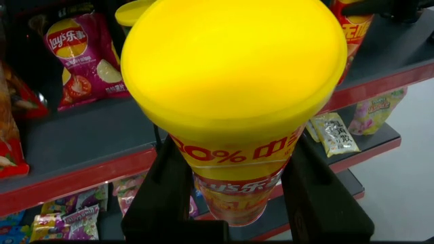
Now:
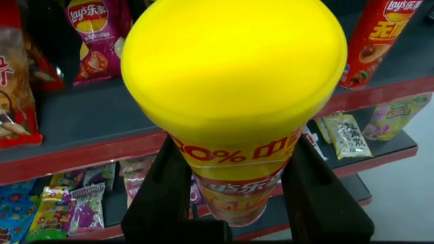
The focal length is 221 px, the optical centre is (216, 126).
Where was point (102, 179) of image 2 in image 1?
[95, 201]
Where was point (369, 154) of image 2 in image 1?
[357, 149]
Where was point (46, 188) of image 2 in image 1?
[37, 217]
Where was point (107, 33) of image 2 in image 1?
[88, 57]
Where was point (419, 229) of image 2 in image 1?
[412, 216]
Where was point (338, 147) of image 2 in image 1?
[327, 145]
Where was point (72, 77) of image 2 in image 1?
[56, 103]
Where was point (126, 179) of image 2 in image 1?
[120, 199]
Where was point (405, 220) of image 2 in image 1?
[398, 209]
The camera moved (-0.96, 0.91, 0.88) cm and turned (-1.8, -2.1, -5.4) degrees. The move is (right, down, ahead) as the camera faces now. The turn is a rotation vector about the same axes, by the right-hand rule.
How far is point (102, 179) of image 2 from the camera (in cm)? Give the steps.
In image 1: (95, 201)
Lens distortion: small
With the camera's turn undone = (95, 201) rotated by (1.8, 2.1, 5.4) degrees = (100, 181)
Parallax in x = 100 - 102 = -2 px, too small to triangulate
Depth by eye ≈ 76.8 cm
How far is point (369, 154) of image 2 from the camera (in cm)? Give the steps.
In image 1: (357, 149)
Lens distortion: small
With the camera's turn undone = (357, 149) rotated by (1.8, 2.1, 5.4) degrees = (366, 156)
Parallax in x = 366 - 369 = -3 px, too small to triangulate
Depth by eye ≈ 81.9 cm
